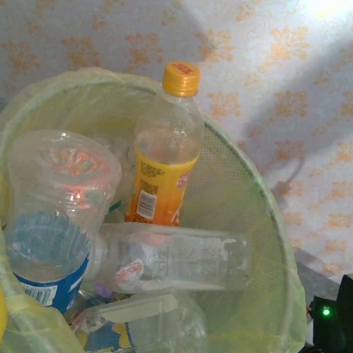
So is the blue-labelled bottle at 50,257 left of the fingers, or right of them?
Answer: Left.
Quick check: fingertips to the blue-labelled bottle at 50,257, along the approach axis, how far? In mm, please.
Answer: 83 millimeters.
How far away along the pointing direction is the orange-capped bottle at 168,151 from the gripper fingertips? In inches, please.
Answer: 8.3 inches.
